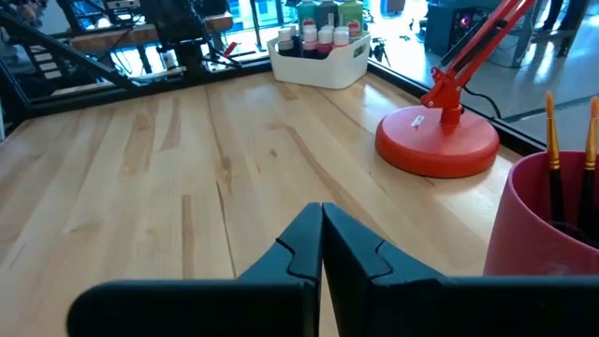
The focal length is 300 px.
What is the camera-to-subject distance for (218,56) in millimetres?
736

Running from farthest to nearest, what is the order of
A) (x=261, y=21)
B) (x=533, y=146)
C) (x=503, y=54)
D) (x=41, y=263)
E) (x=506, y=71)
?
(x=261, y=21) → (x=503, y=54) → (x=506, y=71) → (x=533, y=146) → (x=41, y=263)

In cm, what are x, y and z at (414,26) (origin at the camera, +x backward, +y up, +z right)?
(-394.4, 180.8, 151.2)

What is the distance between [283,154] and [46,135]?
1.540ft

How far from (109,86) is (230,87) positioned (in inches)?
11.18

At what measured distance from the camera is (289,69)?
0.631 metres

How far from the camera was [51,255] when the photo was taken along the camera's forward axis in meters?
0.306

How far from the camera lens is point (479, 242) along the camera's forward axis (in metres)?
0.269

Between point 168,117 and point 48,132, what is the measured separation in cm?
23.0

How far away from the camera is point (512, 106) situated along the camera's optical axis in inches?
88.08

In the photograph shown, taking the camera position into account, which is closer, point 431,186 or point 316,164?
point 431,186

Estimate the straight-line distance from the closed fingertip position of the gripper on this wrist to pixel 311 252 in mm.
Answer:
41

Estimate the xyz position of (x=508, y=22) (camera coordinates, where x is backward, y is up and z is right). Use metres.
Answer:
(-0.329, 0.156, 0.230)

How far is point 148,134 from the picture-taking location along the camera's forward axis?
1.693 feet

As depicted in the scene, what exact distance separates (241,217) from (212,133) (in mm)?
215

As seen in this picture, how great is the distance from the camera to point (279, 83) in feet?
2.169

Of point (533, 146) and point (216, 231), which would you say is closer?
point (216, 231)

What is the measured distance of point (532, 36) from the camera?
274.8 centimetres

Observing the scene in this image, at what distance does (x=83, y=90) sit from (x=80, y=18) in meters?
1.487

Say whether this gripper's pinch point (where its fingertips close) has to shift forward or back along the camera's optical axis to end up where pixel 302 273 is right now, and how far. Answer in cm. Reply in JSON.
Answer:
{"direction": "back", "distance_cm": 4.9}

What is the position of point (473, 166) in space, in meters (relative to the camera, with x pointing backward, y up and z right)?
(-0.338, -0.001, 0.195)

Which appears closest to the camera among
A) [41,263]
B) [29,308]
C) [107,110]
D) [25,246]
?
[29,308]

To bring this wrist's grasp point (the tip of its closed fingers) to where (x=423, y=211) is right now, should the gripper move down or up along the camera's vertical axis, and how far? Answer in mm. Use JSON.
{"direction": "down", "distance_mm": 28}

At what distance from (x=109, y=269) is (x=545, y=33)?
12.439 ft

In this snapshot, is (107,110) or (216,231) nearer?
(216,231)

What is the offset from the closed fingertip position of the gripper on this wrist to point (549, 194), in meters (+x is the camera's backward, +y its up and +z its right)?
(-0.053, 0.003, 0.125)

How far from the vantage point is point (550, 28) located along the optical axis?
2909 mm
